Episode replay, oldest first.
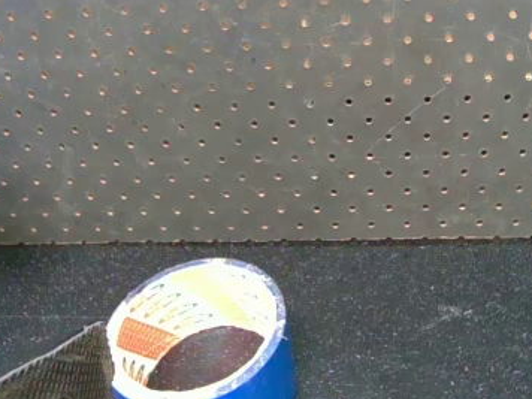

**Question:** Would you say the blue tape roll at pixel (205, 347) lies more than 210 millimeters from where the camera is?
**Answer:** Yep

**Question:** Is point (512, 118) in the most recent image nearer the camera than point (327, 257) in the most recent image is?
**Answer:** Yep

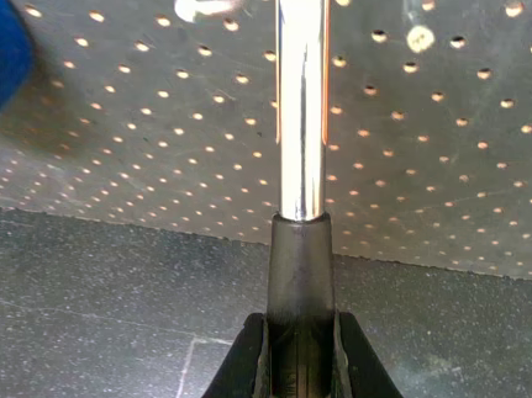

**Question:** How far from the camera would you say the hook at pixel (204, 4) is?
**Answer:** About 138 millimeters

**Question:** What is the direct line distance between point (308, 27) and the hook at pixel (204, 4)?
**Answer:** About 77 millimeters

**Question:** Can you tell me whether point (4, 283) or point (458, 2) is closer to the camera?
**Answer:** Point (458, 2)

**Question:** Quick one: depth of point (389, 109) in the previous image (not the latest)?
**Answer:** About 312 millimeters

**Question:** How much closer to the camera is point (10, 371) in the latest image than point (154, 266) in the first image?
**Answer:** 62 millimeters

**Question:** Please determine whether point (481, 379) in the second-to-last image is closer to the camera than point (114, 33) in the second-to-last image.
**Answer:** Yep

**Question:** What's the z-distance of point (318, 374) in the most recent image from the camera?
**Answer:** About 87 millimeters

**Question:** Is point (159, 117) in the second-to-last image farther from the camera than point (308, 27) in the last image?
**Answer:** Yep

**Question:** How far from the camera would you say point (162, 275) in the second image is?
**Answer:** About 317 millimeters

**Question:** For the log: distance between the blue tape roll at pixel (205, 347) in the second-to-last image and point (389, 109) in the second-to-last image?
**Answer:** About 186 millimeters

